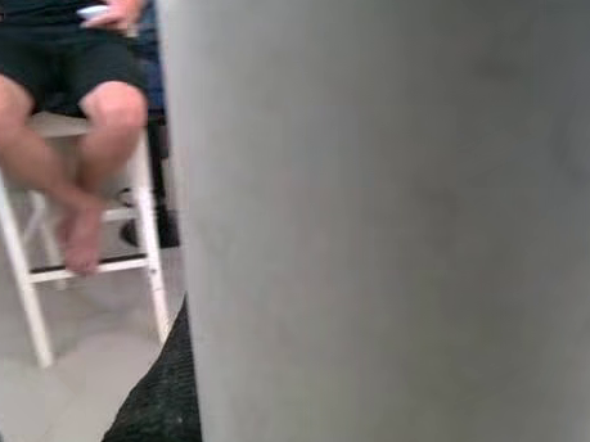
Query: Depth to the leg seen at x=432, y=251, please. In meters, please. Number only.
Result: 0.046
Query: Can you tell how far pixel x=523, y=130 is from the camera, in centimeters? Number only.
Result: 4.2
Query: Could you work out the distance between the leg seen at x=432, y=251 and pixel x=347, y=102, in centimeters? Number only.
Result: 1.5
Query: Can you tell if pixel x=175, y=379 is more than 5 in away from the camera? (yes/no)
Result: no
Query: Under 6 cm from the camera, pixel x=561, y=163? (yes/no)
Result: yes
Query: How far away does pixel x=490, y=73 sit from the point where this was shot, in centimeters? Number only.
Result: 4.1
